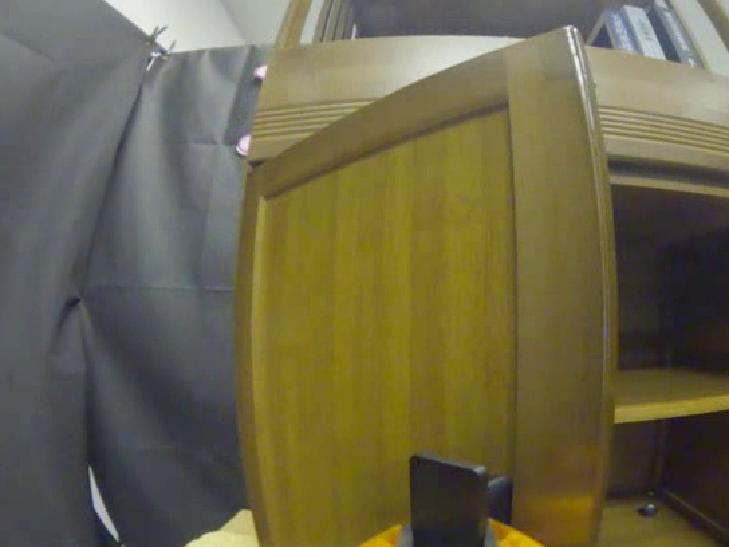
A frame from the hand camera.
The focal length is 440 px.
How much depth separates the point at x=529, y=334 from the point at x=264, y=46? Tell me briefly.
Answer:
Around 42.9 inches, I think.
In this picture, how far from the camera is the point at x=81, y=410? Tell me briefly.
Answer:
It's 31.0 inches away.
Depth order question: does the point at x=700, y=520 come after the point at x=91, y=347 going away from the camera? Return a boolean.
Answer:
false
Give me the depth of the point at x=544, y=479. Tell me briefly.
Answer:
5.2 inches from the camera.
